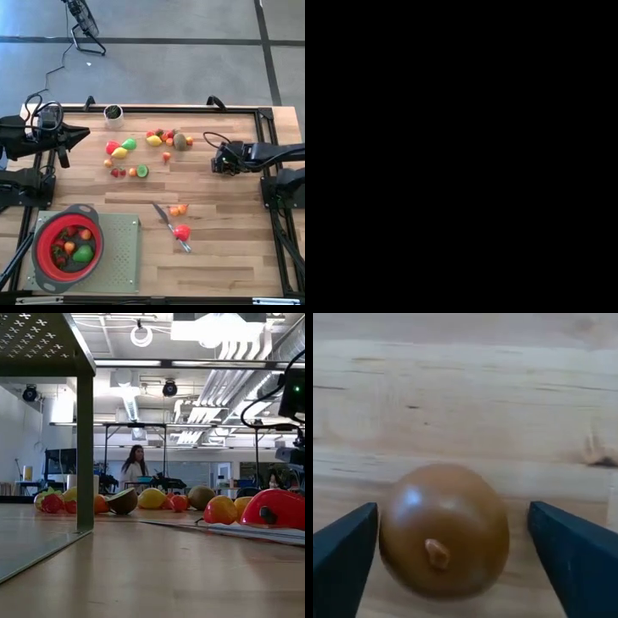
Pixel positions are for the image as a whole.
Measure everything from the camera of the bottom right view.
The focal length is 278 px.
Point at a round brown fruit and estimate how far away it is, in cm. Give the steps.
Position in the image: (443, 534)
Edge pixels: (444, 464), (444, 599)
Size in pixels = 599 - 464 = 135 px
Actual size ≈ 4.5 cm
Distance = focal length * actual size / size in pixels = 278 * 4.5 / 135 = 9.3 cm
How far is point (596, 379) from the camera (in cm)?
10.1
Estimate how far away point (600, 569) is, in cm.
6.8
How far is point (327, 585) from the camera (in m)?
0.063
